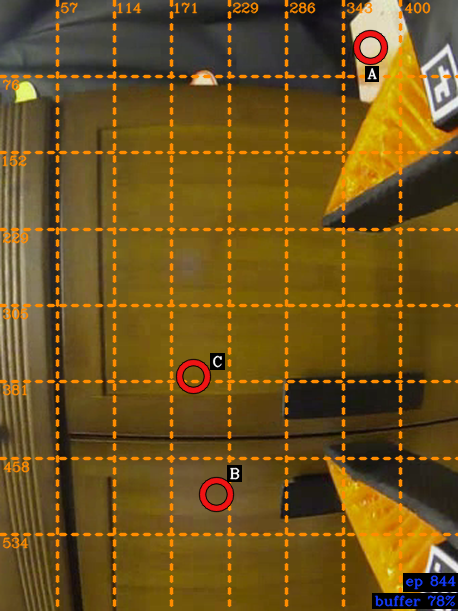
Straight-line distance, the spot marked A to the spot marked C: 27.6 in.
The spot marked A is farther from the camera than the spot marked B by 12.7 in.
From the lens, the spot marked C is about 12.7 in away.
